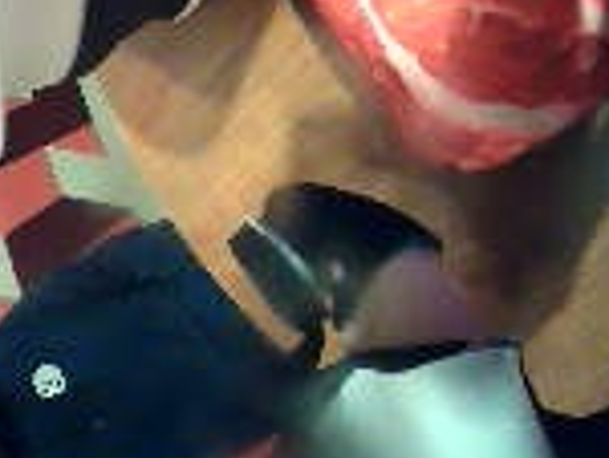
The range from the camera to pixel (18, 208) is 864mm.
By my estimate, pixel (152, 143) is 204mm from the camera.
Going straight from pixel (18, 208) to pixel (205, 115) covers 1196mm.
The z-distance from the camera to pixel (205, 115) is 170mm.
Comparing pixel (30, 156) and pixel (152, 123), the more distant object is pixel (30, 156).
The image puts pixel (294, 123) at a depth of 151mm.
Relative to the camera, pixel (440, 216) sits at a depth of 149mm.
